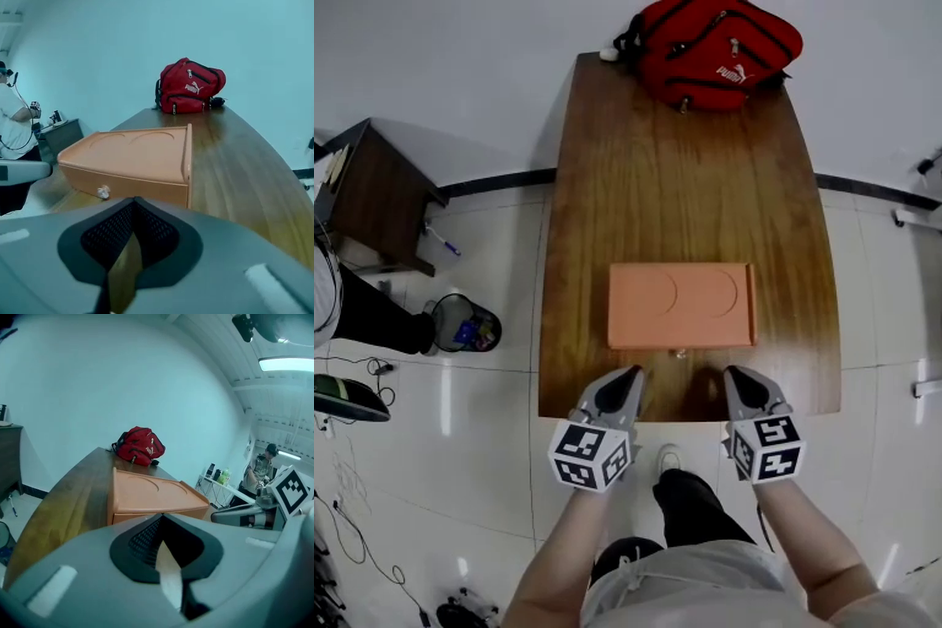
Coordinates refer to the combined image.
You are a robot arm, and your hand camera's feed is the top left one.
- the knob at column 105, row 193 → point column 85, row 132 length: 55.1 inches.
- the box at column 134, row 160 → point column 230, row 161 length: 7.7 inches.
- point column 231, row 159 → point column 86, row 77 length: 50.7 inches.
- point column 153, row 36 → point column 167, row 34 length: 4.0 inches.
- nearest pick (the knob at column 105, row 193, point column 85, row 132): The knob at column 105, row 193.
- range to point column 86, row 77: 34.1 inches.
